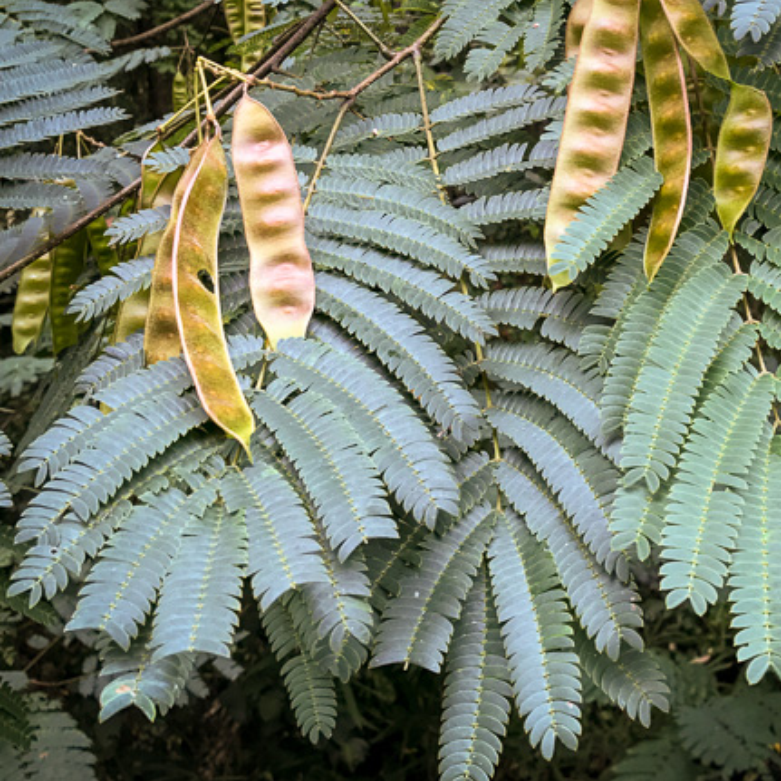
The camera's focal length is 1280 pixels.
**distance camera the pale pink seed pod seen at column 272, row 223
Use inches.**
It's 21.5 in away.

**Camera-to-seed pod seen at column 597, row 100 range in inches?**
Roughly 21.1 in.

**For this image, determine the depth of the point at column 569, row 631. Use inches.**
Looks like 18.5 in.

**What's the 3D distance the point at column 196, row 225 to the pale pink seed pod seen at column 272, row 223 in inches?**
Roughly 1.3 in.

**What's the distance between the point at column 711, row 337 and the seed pod seen at column 597, row 100 in inches?**
It's about 4.6 in.

**Give the 3D distance separating the point at column 269, row 192 and the point at column 569, row 631. Use inches.**
roughly 8.9 in

**What distance is the point at column 711, row 337 from the camera at in inches?**
It's about 19.4 in away.

